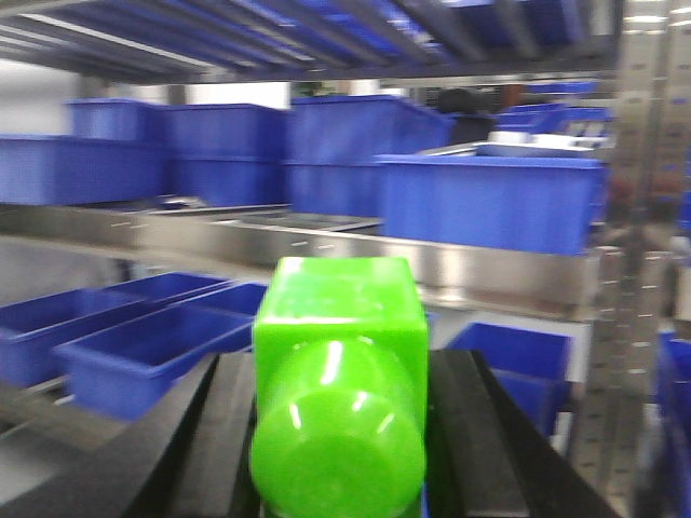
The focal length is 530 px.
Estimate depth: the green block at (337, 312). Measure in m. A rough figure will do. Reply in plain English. Estimated at 0.09 m.
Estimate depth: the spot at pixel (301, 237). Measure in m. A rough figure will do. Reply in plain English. Estimated at 1.04 m.
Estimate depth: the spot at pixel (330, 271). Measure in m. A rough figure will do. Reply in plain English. Estimated at 0.11 m.
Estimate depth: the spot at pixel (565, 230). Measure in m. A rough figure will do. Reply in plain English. Estimated at 0.86 m.
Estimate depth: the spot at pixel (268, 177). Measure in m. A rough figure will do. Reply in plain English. Estimated at 1.55 m.
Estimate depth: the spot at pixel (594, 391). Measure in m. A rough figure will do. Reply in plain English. Estimated at 0.90 m.
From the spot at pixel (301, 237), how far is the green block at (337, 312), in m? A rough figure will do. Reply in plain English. Estimated: 0.95 m.
